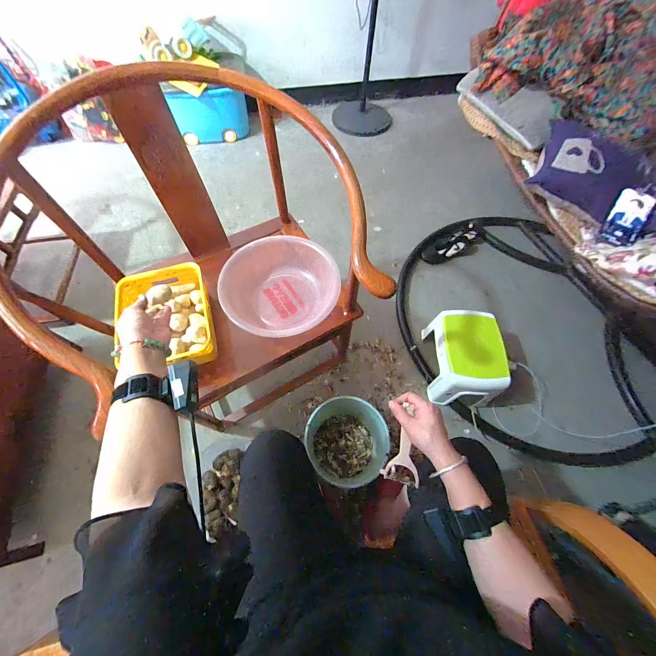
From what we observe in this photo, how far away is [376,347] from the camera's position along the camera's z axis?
1.138m

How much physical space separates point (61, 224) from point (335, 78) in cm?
196.1

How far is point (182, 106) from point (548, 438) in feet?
7.873

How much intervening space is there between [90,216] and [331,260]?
4.506ft

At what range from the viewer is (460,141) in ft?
5.537

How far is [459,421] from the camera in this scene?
1020 millimetres

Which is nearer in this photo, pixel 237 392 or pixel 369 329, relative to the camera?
pixel 237 392

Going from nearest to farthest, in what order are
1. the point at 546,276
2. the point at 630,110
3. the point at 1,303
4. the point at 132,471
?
the point at 132,471, the point at 1,303, the point at 630,110, the point at 546,276

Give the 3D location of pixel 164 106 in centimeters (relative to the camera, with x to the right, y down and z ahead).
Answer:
(-36.1, -48.8, 61.3)

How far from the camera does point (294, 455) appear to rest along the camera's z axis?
61.4 centimetres

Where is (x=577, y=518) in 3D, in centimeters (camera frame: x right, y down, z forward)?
(46.2, 35.3, 51.5)

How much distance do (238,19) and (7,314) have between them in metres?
2.080

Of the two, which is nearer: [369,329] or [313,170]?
[369,329]

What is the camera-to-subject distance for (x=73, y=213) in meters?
1.341

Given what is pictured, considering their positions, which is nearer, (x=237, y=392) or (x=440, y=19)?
(x=237, y=392)

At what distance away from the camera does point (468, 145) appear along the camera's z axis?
1.667 meters

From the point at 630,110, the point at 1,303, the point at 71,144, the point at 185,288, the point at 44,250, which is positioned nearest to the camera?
the point at 1,303

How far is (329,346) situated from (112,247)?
43.85 inches

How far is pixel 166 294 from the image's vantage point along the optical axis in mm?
558

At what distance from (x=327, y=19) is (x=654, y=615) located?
2.536 meters

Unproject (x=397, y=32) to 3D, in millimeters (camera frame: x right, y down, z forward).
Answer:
(439, -1875, 1765)

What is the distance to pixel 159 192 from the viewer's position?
0.695m

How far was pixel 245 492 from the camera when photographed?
0.549 meters
